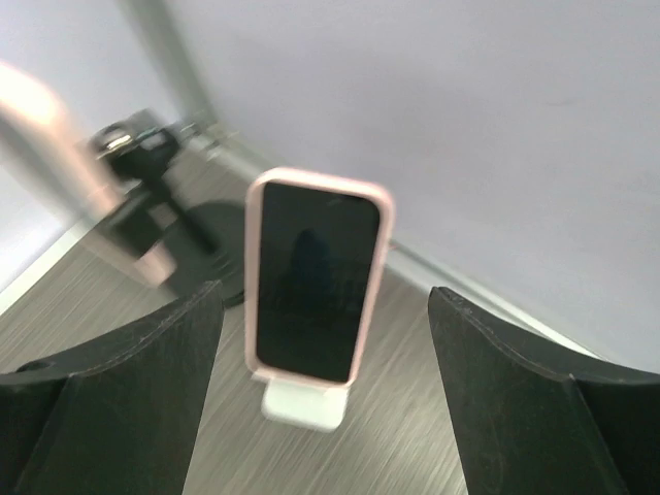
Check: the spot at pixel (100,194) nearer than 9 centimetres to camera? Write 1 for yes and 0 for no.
0
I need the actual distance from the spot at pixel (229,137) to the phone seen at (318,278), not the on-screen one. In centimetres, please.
33.1 centimetres
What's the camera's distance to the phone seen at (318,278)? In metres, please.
0.234 metres
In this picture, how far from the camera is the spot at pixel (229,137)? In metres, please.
0.502 metres
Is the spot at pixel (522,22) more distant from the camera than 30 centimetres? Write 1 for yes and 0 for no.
0
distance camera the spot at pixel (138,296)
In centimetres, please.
37.8 centimetres
